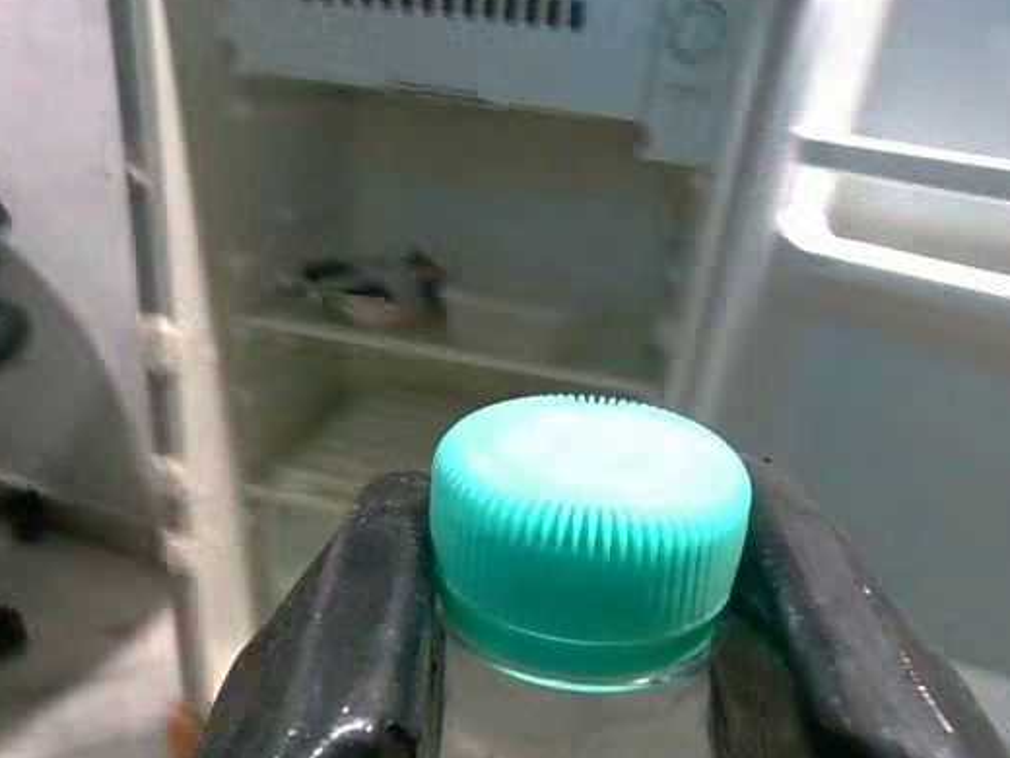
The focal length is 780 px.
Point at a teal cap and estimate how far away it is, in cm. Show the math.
Location: (589, 516)
Opposite edges: (432, 531), (741, 551)
Span in the image = sqrt((741 - 432)^2 + (551 - 531)^2) = 310 px
Physical span: about 2.8 cm
Distance = focal length * physical span / span in the image = 780 * 2.8 / 310 = 7.0 cm
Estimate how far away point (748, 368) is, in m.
0.422
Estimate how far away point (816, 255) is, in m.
0.383
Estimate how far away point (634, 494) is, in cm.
6.7
